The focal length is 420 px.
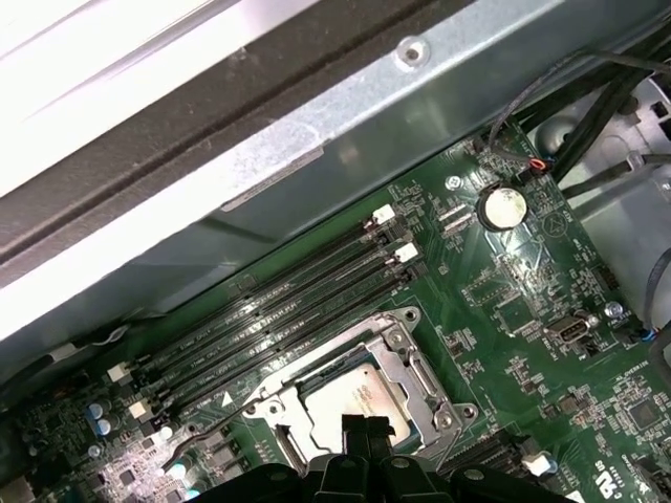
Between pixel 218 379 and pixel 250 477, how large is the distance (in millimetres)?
119

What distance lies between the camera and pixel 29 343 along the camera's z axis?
13.6 cm

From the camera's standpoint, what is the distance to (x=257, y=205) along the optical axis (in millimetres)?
122

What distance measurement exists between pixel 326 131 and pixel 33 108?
25.5cm

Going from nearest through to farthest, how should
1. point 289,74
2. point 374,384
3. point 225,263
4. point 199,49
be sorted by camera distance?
1. point 289,74
2. point 225,263
3. point 374,384
4. point 199,49

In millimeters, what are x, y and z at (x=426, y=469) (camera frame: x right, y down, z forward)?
(25, 57, 110)

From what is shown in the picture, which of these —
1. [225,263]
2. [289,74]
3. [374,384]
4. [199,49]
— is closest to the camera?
[289,74]

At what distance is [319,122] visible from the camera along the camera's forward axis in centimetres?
6.2

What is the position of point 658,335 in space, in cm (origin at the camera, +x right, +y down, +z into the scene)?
(14.2, 3.4, 17.9)

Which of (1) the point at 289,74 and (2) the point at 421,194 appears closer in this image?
(1) the point at 289,74

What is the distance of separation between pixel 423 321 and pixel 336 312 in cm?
4.4

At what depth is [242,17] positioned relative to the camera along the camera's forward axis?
0.235 m

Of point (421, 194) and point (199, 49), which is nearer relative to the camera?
point (421, 194)

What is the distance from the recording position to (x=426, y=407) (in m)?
0.200

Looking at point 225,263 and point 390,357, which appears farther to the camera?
point 390,357

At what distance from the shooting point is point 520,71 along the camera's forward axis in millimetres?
148

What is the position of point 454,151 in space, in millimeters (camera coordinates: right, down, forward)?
(61, -53, 208)

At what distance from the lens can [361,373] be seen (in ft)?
0.657

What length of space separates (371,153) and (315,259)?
8.1cm

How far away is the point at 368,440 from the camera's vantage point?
5.12 inches

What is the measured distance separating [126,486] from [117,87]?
8.60 inches

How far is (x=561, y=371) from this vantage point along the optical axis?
204mm

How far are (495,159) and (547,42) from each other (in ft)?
0.263
